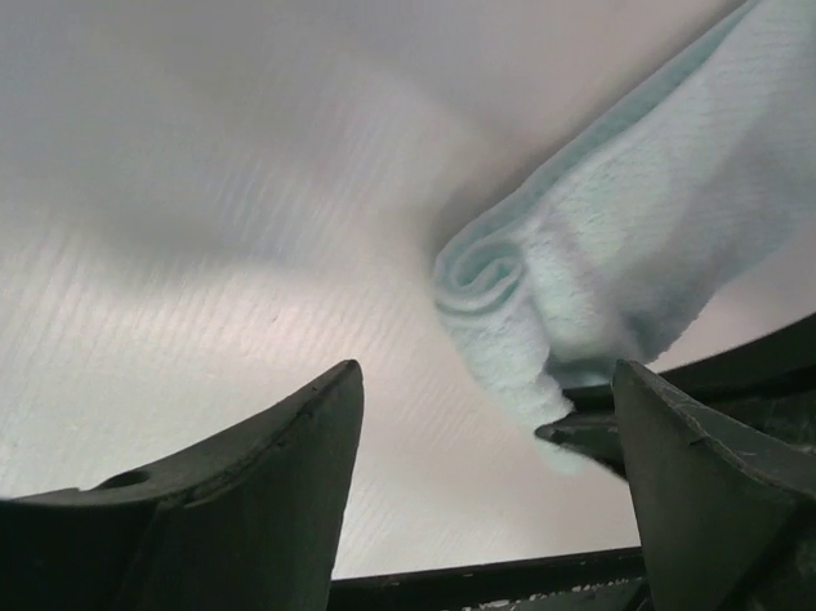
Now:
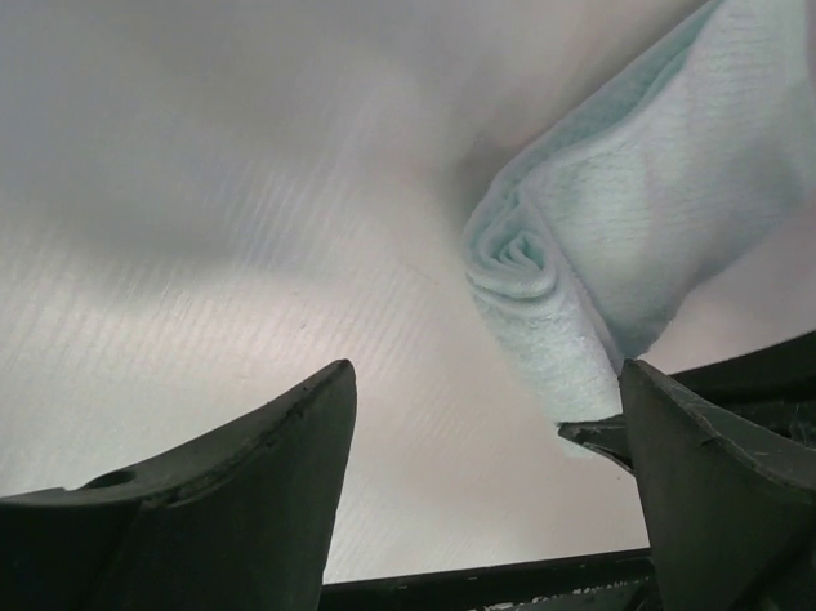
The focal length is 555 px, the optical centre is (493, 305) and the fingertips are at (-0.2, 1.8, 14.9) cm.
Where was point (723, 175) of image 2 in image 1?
[750, 176]
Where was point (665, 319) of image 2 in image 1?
[687, 315]
